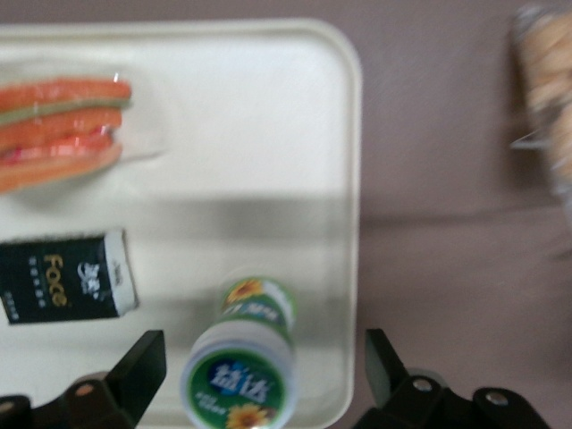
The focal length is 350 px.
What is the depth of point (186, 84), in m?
0.210
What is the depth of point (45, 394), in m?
0.255
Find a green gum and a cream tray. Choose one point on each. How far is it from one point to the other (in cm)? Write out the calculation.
Green gum: pixel (242, 357), depth ≈ 14.4 cm
Cream tray: pixel (268, 135), depth ≈ 21.4 cm
Gap across the image ≈ 11.0 cm
Depth gap = 21.4 − 14.4 = 7.0 cm
Distance = √(gap across the image² + depth gap²) = √(11.0² + 7.0²) = 13.0 cm
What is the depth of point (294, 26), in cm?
20.2
